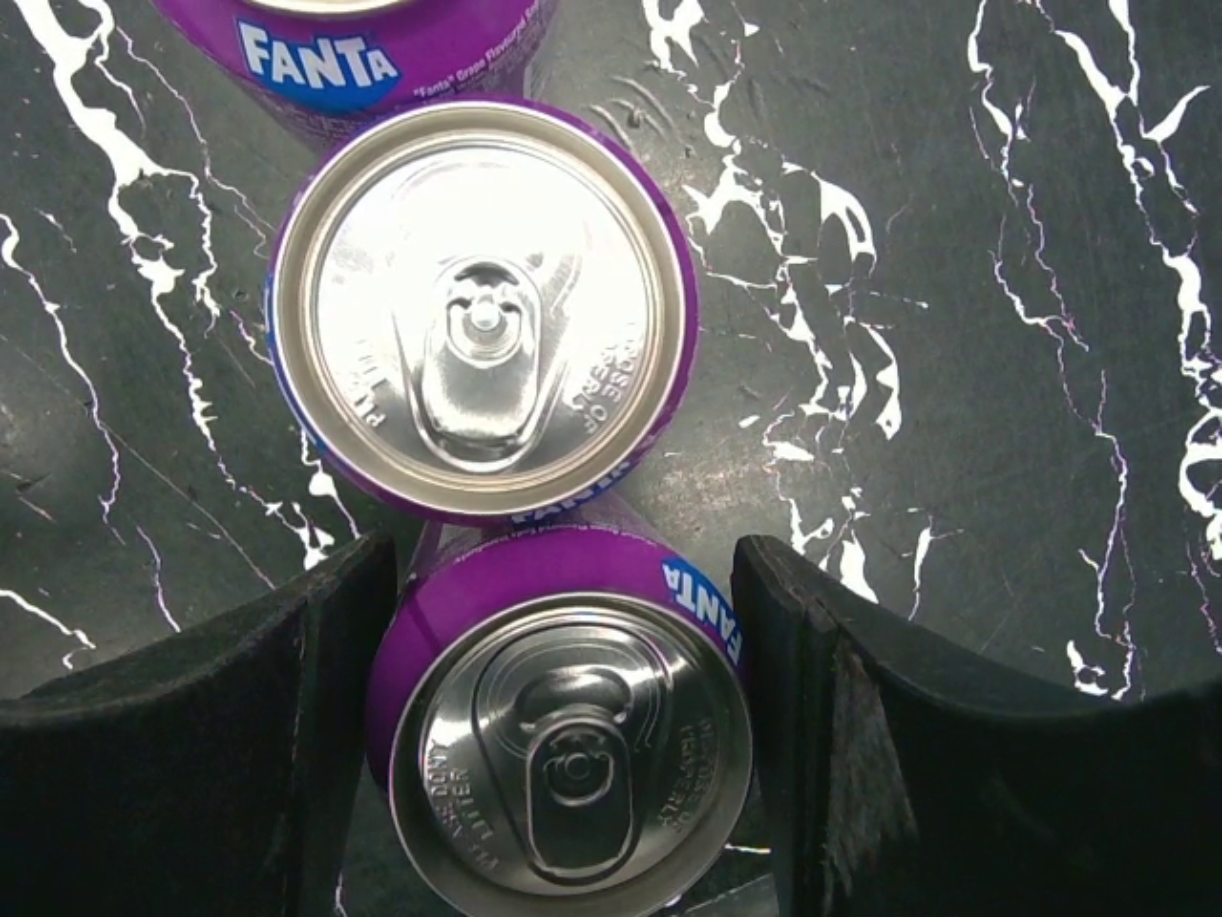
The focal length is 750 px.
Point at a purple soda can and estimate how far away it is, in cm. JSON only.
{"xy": [485, 323], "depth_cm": 10.0}
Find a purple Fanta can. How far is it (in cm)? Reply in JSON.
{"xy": [329, 65], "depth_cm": 9.8}
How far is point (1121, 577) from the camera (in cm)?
24.8
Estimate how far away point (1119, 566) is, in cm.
24.8
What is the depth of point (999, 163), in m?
0.22
